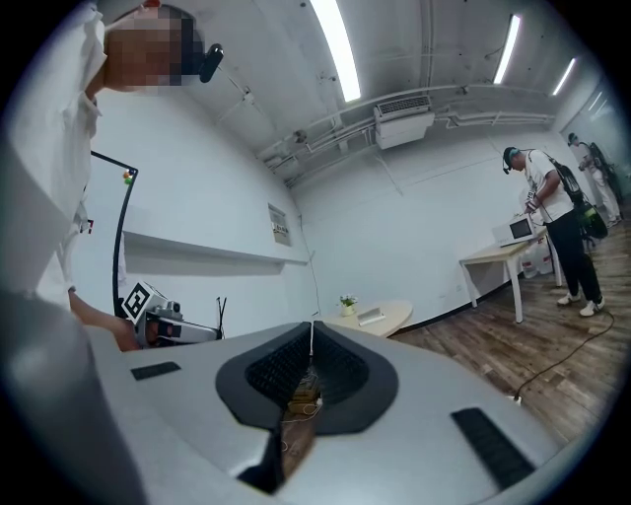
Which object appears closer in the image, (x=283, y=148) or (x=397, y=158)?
(x=283, y=148)

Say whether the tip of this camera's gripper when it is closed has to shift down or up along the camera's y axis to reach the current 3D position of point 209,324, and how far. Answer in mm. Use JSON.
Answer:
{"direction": "down", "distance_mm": 459}

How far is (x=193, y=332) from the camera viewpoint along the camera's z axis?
172mm

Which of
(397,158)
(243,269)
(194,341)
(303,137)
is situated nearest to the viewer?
(194,341)

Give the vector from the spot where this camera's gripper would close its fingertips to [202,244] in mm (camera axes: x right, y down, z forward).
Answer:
(-756, -90, 747)

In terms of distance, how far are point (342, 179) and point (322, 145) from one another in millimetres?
695

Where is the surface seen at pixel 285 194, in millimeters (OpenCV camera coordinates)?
(-566, -981, 2549)

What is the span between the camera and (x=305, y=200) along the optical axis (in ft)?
9.08

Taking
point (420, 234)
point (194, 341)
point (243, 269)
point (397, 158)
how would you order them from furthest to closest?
1. point (397, 158)
2. point (420, 234)
3. point (243, 269)
4. point (194, 341)

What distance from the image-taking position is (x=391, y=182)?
2270mm

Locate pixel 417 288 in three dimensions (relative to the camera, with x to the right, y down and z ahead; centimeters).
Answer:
(148.8, 57.6, 193.7)

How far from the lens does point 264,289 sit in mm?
1511

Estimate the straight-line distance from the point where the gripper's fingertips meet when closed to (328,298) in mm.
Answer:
2397

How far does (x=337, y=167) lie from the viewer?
262.7 centimetres

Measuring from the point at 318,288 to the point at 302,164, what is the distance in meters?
2.21

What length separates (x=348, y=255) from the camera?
2367 millimetres

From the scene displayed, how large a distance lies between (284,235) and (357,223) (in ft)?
3.90

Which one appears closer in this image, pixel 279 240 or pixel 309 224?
pixel 279 240

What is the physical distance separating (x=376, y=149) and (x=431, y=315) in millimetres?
2995

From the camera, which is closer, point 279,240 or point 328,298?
point 279,240

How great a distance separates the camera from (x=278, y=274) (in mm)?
1837

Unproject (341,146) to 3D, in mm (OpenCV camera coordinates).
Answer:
(441, -1861, 2365)

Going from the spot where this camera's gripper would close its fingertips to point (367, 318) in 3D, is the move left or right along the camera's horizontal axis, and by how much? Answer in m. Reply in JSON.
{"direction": "right", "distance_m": 0.345}

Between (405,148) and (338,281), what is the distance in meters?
2.74

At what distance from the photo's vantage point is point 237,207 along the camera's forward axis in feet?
4.24

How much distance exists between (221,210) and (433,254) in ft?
8.84

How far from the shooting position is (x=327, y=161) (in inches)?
103.07
